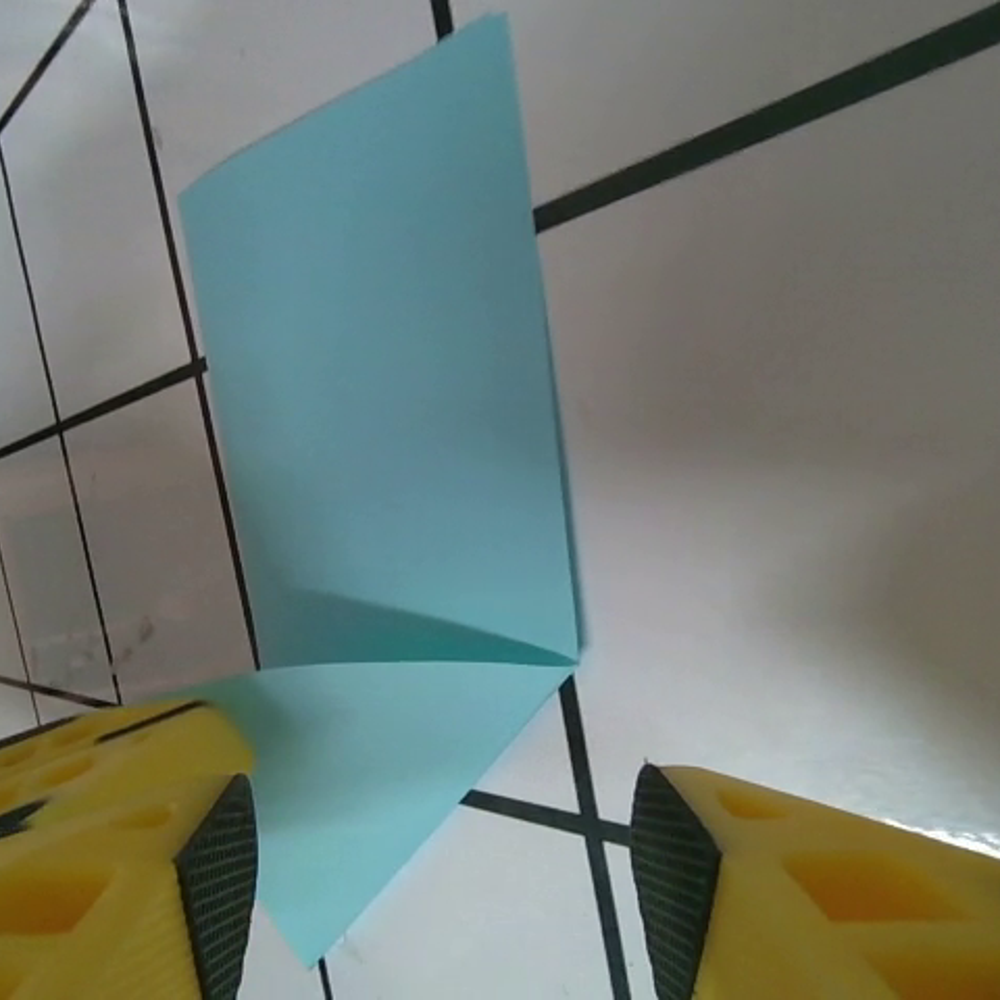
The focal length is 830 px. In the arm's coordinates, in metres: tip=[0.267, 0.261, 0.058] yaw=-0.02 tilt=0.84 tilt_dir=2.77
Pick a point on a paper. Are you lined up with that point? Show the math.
Paper: pixel (365, 248)
Where the gripper would land, going straight down: (669, 688)
Offset right in the picture ≈ -0.064 m
Offset up in the picture ≈ 0.070 m
Picture right, in the arm's axes = (cos(yaw), sin(yaw)) = (cos(-0.02), sin(-0.02)) = (1.000, -0.020)
Picture up, in the arm's axes = (-sin(yaw), cos(yaw)) = (0.020, 1.000)
Move = offset right · picture right + offset up · picture up = -0.064 · (1.000, -0.020) + 0.070 · (0.020, 1.000) = (-0.063, 0.071) m
Target = tip + move = (0.267, 0.261) + (-0.063, 0.071) = (0.204, 0.332) m
Length of the move = √((-0.063)² + 0.071²) = 0.095 m
Lined up (within 0.02 m)? 0.095 ≥ 0.02, so no
